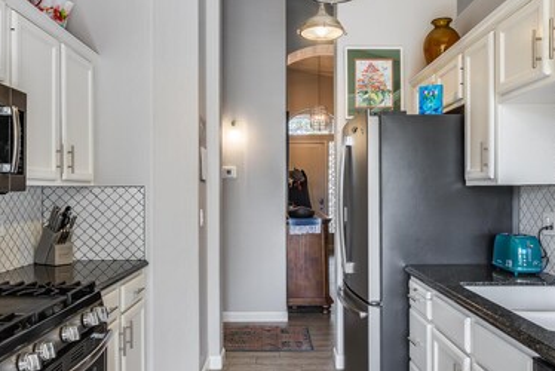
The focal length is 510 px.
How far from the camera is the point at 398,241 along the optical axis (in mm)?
2851

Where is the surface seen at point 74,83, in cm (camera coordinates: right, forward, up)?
(-111, 279, 55)

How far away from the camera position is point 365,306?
289cm

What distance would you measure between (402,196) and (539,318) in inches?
42.0

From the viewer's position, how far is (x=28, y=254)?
290 centimetres

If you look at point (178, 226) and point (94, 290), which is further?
point (178, 226)

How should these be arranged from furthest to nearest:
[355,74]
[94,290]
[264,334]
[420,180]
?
[264,334], [355,74], [420,180], [94,290]

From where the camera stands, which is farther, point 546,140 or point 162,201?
point 162,201

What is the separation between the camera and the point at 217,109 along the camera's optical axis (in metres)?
3.76

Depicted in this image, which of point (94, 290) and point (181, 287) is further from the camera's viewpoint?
point (181, 287)

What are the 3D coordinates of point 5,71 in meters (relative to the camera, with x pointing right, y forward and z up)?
(-1.12, 2.10, 0.47)

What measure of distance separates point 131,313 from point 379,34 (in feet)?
8.21

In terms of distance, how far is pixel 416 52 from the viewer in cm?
364

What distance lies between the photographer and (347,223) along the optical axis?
324 centimetres

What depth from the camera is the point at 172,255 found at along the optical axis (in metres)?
3.15

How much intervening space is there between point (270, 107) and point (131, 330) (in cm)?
305

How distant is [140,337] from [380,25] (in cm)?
263

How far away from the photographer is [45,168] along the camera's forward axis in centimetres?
243

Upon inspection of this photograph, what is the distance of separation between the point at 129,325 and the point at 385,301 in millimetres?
1404

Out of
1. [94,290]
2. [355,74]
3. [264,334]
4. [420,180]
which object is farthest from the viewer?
[264,334]

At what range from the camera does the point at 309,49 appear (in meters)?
5.64

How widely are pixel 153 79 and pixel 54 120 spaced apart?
2.51 feet

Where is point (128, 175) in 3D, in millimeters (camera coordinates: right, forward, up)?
(-912, 3114, 58)
